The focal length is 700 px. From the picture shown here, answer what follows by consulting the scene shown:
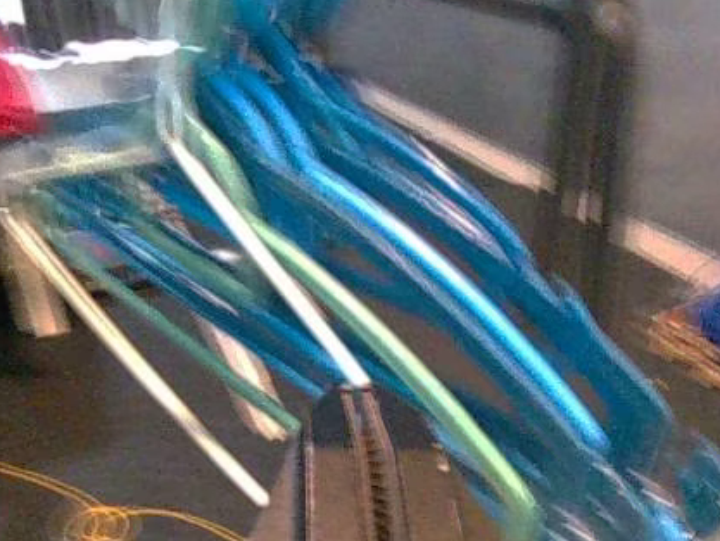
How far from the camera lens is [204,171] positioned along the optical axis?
0.516 feet

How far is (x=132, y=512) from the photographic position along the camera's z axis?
1.000 metres

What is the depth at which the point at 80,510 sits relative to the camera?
0.998 meters

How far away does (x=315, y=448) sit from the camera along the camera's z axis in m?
0.085

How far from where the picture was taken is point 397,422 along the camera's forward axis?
0.299ft

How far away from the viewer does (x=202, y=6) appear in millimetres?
164

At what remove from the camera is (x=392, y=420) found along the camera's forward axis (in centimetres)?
9.1

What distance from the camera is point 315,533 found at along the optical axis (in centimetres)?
7.3

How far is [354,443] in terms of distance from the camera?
0.087 meters

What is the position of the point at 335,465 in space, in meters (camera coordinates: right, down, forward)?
(-0.003, 0.023, 0.083)
